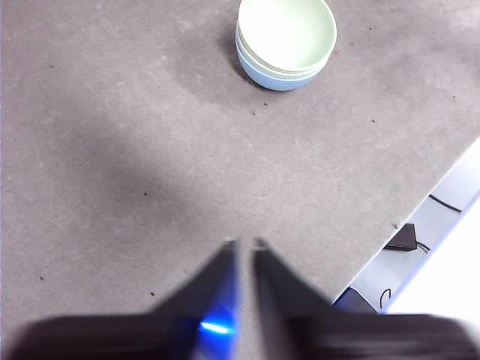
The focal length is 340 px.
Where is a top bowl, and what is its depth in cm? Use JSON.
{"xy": [289, 34], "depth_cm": 52.9}
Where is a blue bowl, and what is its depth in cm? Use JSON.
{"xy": [279, 84], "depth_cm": 48.7}
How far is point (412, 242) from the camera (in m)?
1.256
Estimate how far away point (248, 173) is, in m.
0.465
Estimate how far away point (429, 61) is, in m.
0.589
